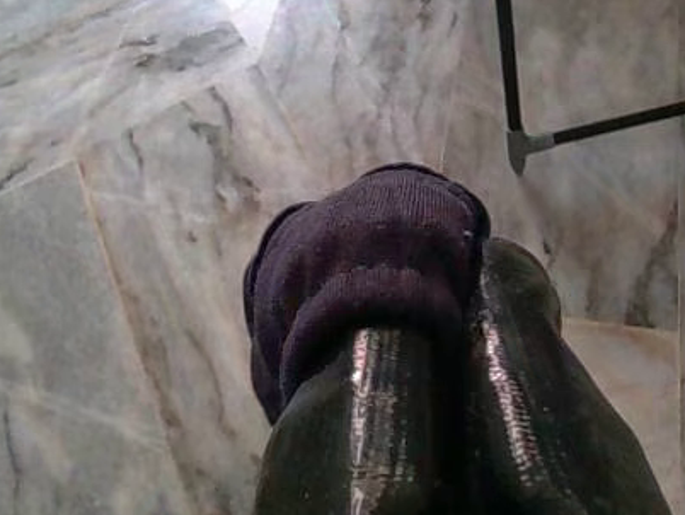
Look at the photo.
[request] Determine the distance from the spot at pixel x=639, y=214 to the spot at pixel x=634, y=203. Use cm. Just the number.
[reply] 1.5
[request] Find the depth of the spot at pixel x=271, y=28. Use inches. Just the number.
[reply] 42.3
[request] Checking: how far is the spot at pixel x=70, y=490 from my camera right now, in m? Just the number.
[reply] 0.820
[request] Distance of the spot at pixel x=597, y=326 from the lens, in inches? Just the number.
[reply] 30.9
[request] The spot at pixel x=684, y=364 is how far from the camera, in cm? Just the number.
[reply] 74.9
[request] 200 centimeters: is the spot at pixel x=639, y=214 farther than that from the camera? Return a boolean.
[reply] false
